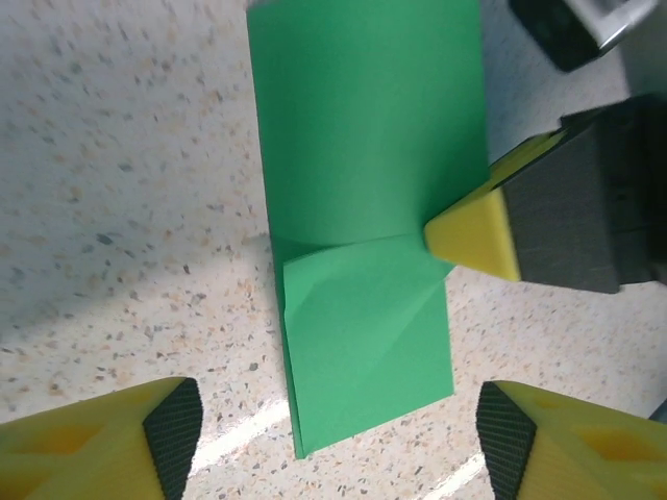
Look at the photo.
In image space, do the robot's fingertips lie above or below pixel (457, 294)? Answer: Below
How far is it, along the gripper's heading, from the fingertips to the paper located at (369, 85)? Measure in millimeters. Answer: 107 mm
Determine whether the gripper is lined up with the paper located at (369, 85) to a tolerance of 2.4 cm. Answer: Nope
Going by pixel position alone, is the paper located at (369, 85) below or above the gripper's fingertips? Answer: Above
